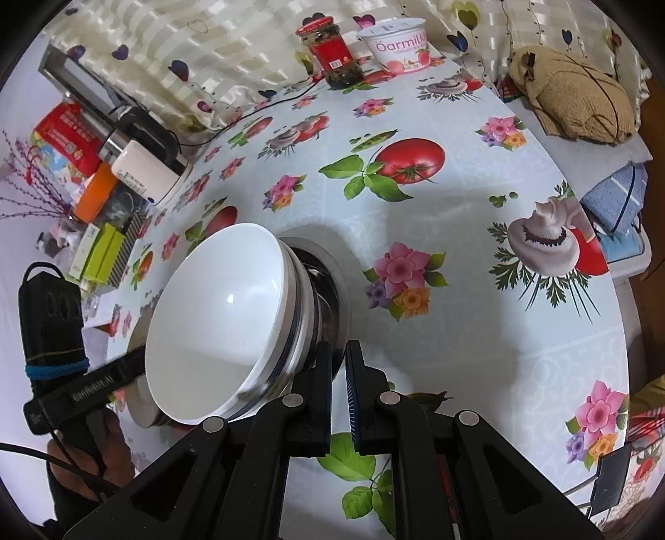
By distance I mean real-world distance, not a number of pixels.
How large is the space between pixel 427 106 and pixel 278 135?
0.753 feet

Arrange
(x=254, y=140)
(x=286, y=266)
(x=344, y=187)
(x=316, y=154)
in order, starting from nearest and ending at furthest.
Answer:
(x=286, y=266) < (x=344, y=187) < (x=316, y=154) < (x=254, y=140)

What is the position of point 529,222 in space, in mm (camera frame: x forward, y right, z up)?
(137, 139, 42)

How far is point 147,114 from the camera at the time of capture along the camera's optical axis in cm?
32.5

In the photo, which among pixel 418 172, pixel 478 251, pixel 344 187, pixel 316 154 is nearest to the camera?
pixel 478 251

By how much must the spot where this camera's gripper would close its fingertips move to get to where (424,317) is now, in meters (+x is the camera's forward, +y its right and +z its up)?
(0.022, 0.057, 0.015)

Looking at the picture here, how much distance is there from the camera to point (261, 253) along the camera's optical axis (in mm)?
137

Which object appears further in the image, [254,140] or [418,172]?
[254,140]

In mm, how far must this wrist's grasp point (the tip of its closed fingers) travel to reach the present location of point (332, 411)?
53

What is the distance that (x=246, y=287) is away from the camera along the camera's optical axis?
15.5 cm

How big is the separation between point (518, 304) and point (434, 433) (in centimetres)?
10.7

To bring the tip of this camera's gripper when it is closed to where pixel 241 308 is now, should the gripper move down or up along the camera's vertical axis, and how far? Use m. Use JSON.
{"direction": "up", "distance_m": 0.020}

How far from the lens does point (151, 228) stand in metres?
0.472

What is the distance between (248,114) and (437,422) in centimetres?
65.6

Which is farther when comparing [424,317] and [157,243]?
[157,243]

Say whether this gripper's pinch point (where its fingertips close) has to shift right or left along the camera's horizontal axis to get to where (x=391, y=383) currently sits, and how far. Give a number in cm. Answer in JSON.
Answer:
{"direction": "right", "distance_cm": 3.5}

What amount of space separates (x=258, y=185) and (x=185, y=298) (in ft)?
0.667

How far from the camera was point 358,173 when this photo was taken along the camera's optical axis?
0.228 m

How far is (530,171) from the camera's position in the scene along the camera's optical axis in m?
0.146

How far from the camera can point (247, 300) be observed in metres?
0.157

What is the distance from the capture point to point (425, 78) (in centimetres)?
26.0

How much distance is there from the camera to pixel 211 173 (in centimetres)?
41.0

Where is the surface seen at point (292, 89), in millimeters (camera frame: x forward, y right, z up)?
(441, -87, 427)

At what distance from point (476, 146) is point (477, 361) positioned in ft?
0.603

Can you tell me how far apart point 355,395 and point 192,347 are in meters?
0.114

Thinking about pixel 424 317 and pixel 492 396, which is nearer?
pixel 492 396

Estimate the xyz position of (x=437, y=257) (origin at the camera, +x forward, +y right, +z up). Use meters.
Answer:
(0.162, 0.071, 0.017)
